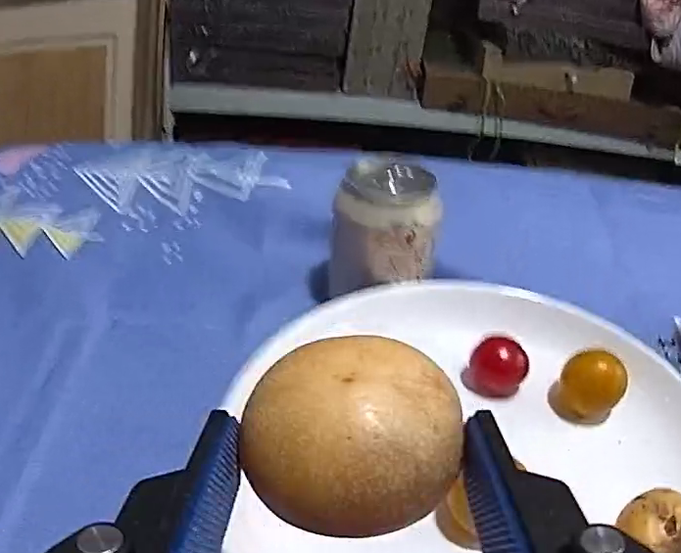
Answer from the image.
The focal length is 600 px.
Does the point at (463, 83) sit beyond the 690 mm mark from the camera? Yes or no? yes
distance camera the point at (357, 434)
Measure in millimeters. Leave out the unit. 106
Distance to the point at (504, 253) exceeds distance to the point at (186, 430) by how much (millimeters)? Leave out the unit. 144
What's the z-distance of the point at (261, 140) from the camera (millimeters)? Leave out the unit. 1378
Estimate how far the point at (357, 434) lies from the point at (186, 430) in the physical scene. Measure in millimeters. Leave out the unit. 213
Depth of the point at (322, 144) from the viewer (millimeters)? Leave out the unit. 1373
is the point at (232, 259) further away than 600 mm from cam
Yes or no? no
